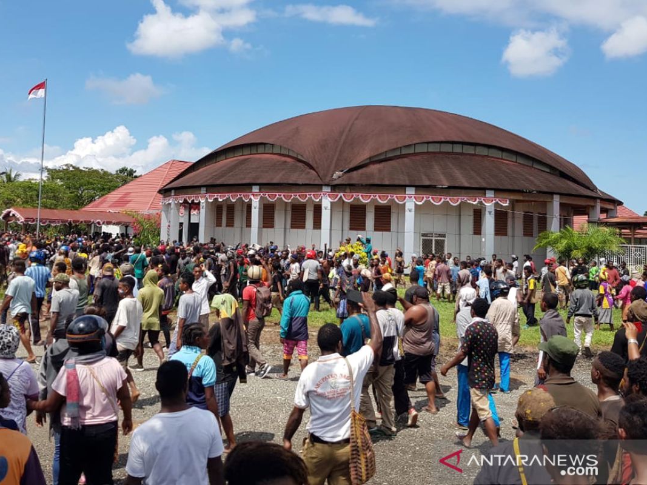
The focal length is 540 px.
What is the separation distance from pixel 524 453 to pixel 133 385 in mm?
5018

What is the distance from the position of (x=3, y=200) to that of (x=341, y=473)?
217ft

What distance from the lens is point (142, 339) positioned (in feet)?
29.3

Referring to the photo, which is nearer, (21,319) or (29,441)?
(29,441)

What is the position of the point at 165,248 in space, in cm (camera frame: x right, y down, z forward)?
(-481, 17, 1659)

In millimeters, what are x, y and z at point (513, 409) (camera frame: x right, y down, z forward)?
(2669, 2348, 7657)

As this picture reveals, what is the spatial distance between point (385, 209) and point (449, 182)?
148 inches

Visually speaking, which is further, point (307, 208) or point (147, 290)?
point (307, 208)

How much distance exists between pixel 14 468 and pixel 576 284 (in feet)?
33.1

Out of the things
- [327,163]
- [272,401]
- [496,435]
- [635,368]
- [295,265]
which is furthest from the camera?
[327,163]

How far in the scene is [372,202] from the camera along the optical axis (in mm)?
29160

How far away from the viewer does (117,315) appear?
7195 mm

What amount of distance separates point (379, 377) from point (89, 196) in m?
63.4

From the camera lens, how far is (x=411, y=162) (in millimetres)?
30273

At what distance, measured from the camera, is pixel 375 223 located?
29.4 metres

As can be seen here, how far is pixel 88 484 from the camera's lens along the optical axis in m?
3.96

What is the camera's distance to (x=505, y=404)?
789 cm

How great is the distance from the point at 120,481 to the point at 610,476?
413 cm

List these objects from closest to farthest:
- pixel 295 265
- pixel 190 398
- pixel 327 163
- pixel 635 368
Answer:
pixel 635 368 → pixel 190 398 → pixel 295 265 → pixel 327 163

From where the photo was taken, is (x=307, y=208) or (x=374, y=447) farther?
(x=307, y=208)

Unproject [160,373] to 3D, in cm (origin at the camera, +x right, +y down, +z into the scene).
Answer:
(-100, 80, 334)

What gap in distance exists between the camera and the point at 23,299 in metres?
9.18

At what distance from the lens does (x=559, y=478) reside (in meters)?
2.64
